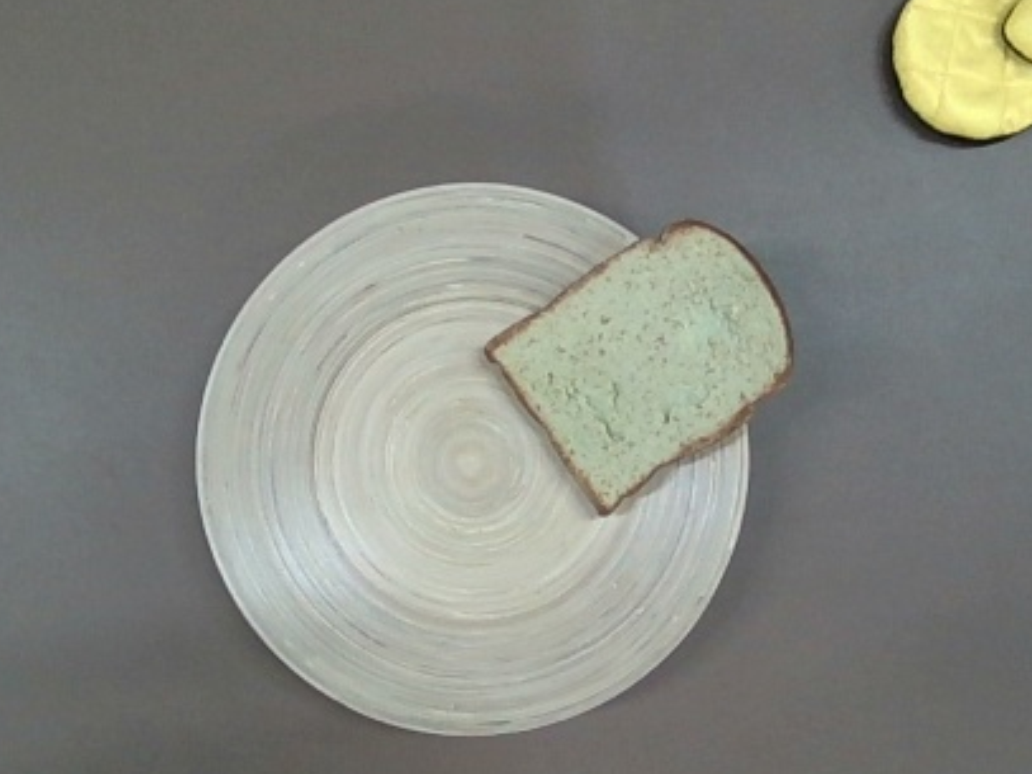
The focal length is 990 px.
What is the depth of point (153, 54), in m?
0.568
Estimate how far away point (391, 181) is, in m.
0.572
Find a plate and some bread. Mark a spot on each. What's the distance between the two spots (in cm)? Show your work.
Plate: pixel (412, 546), depth ≈ 56.9 cm
Bread: pixel (652, 356), depth ≈ 51.8 cm
Offset across the image ≈ 16.7 cm
Depth offset = 56.9 - 51.8 = 5.1 cm
Total distance = sqrt(offset across the image^2 + depth offset^2) = sqrt(16.7^2 + 5.1^2) = 17.5 cm
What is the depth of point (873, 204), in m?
0.560
